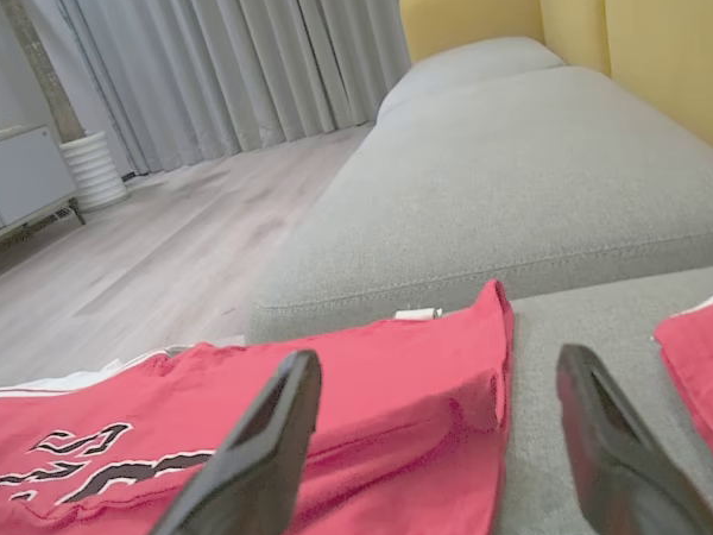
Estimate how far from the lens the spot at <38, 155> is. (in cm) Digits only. 285.1
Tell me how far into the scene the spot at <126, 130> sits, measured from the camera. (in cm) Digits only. 400.6
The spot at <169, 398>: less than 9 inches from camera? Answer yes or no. No.
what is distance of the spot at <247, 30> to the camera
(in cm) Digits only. 363.9
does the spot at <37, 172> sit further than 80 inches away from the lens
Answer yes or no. Yes.
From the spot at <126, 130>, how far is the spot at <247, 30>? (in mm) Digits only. 1039
